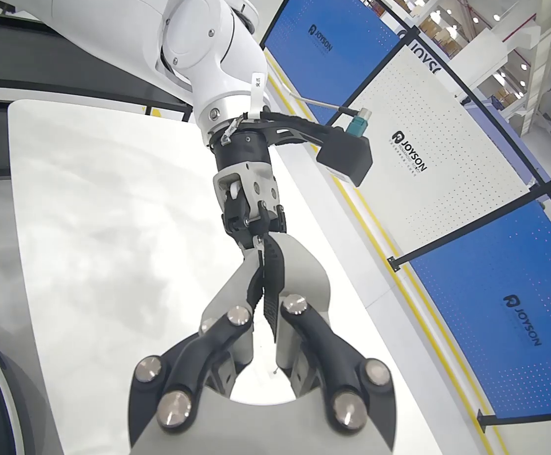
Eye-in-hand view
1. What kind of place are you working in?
I'm in what looks like an industrial or factory space, with partition panels and lines marked on the floor.
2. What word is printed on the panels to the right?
JOYSON
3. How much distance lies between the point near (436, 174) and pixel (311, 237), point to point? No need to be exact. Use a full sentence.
The actual distance between the point near (436, 174) and pixel (311, 237) is close to 1.54 m.
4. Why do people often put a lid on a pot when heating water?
A lid traps heat and steam, so the water boils faster.
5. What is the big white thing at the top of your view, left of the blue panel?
It's a white robot arm.
